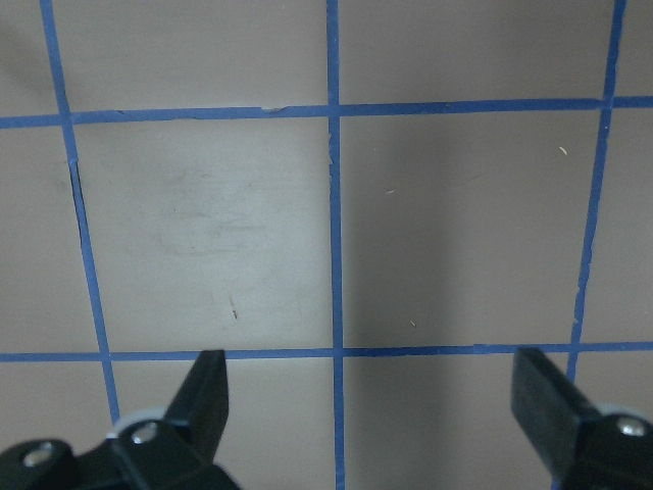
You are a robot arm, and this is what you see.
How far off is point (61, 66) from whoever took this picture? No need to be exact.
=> ~411 mm
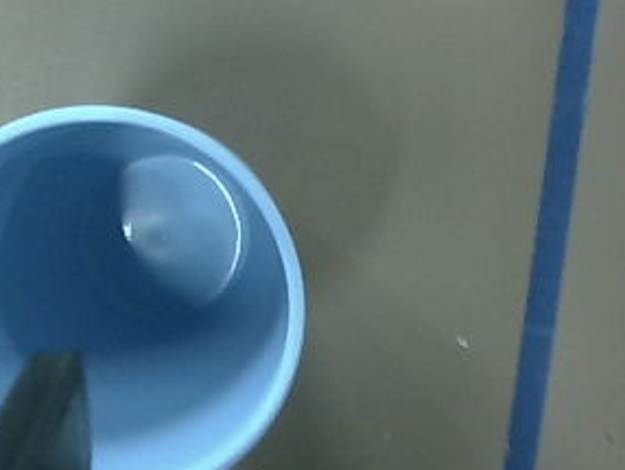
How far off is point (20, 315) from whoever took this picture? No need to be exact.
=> ~248 mm
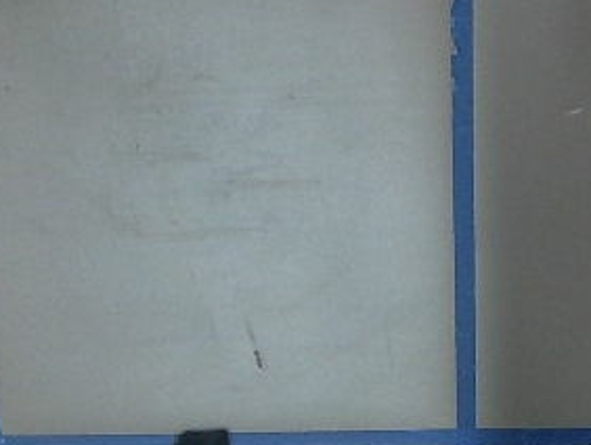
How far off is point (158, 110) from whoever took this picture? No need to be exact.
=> ~464 mm
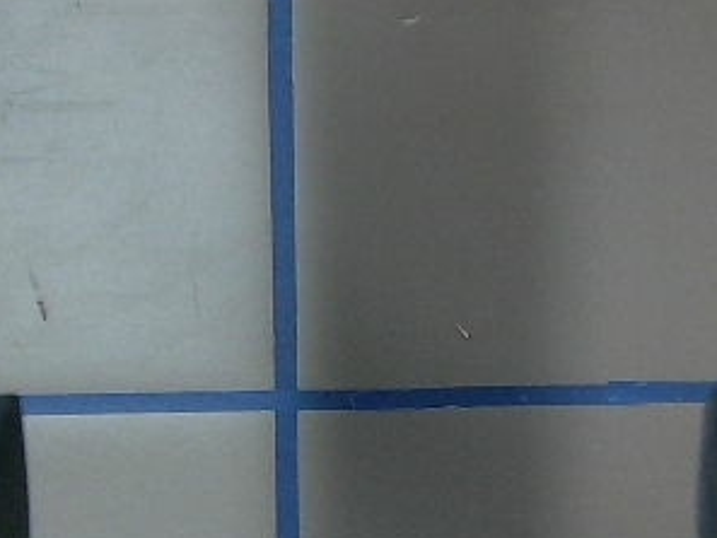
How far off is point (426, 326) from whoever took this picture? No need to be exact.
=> ~485 mm
